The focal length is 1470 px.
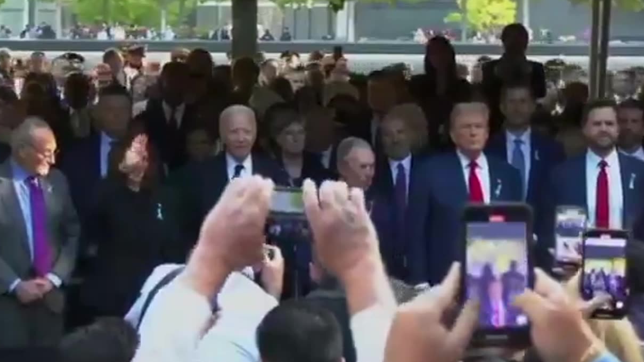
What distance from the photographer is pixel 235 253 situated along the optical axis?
250 centimetres

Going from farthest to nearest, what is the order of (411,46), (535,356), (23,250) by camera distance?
(411,46)
(23,250)
(535,356)

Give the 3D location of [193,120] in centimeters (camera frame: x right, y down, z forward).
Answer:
(-79, -37, 905)

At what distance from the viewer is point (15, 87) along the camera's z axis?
13.9 metres

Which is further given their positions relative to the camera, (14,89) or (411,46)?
(411,46)

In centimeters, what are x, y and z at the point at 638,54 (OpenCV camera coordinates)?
(713, -286, 3300)

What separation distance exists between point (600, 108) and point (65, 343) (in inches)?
177

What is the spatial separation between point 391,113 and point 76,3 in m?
26.0

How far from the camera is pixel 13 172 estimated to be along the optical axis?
7256 mm

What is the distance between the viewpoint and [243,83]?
11066 mm

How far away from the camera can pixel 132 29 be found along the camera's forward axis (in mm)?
36398

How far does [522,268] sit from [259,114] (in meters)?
7.27

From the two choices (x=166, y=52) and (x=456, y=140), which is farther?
(x=166, y=52)

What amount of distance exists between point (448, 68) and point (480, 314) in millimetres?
8676

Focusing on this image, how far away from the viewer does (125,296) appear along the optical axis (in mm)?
7262

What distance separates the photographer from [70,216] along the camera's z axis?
7372mm

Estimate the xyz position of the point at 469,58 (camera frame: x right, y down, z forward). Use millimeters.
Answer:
(3001, -2486, 29865)

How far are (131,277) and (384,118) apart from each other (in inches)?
74.2

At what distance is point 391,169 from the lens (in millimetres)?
7928

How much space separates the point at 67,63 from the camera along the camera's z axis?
1801 centimetres

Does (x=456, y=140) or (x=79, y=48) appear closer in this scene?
(x=456, y=140)

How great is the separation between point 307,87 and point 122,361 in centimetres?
698

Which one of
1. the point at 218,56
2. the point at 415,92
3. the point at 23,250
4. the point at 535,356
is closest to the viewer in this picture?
the point at 535,356
